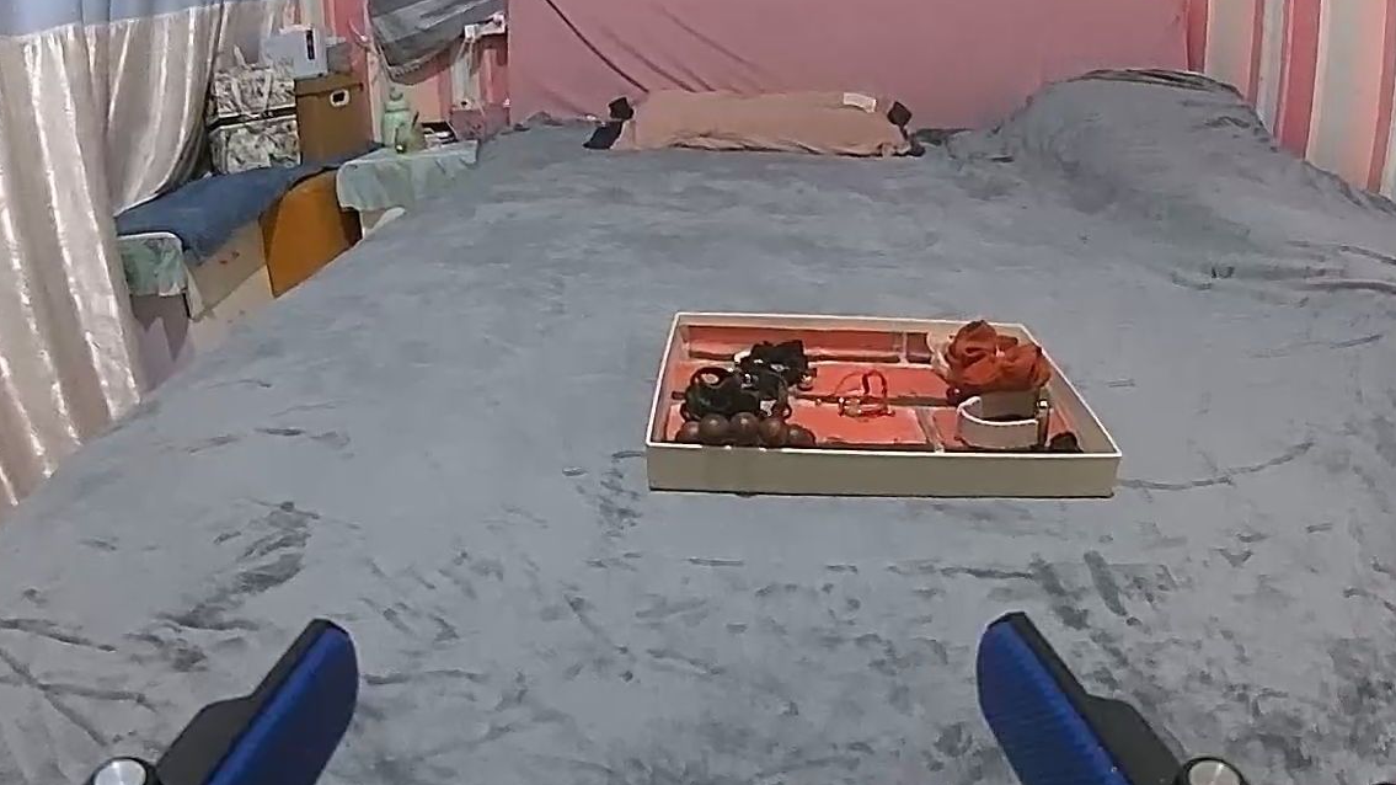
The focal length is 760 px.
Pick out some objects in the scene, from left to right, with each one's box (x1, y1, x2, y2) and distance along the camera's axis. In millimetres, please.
brown cardboard box: [262, 172, 362, 297], 1888 mm
brown cardboard box: [295, 74, 375, 161], 2027 mm
beige pillow: [614, 91, 914, 157], 1763 mm
white jewelry tray: [646, 313, 1122, 498], 491 mm
red fabric flower: [943, 321, 1053, 396], 565 mm

